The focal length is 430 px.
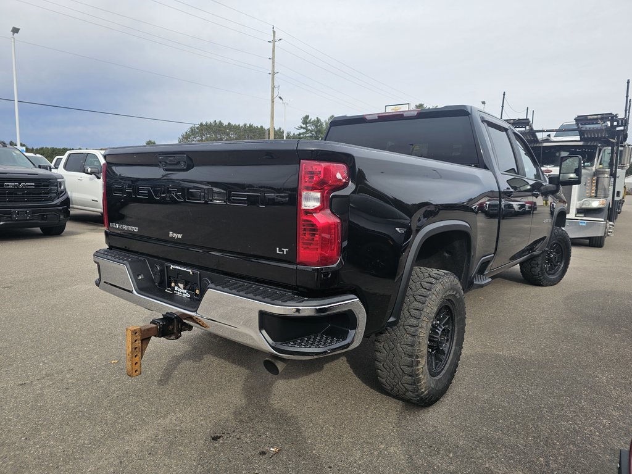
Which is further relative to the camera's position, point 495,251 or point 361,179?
point 495,251

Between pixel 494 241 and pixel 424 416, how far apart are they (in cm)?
167

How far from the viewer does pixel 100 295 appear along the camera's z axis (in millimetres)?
4785

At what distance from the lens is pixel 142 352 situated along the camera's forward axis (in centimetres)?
241

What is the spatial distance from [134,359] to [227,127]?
5404 cm

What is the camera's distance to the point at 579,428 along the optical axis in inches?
99.0

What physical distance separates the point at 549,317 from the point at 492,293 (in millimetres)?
949

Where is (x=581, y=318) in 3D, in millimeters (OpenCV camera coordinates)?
(2754, 848, 4496)

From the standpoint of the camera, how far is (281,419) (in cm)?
254

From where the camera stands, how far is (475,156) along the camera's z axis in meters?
3.60

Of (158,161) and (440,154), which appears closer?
(158,161)

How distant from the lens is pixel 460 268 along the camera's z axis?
3.25 meters

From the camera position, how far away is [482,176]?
11.1ft

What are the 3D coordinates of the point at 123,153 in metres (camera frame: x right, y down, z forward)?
(-1.30, -0.56, 2.93)

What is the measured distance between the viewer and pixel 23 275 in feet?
18.2

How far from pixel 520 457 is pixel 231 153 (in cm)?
218

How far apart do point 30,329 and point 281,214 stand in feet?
9.80

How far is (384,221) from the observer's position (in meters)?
2.22

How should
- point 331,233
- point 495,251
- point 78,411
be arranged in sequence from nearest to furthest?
point 331,233 → point 78,411 → point 495,251

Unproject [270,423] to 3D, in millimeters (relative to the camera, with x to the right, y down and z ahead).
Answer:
(-266, 1076, 2508)

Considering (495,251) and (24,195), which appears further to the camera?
(24,195)

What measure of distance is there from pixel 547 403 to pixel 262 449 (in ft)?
6.02

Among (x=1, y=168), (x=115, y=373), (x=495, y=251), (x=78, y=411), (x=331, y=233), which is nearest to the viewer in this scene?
(x=331, y=233)
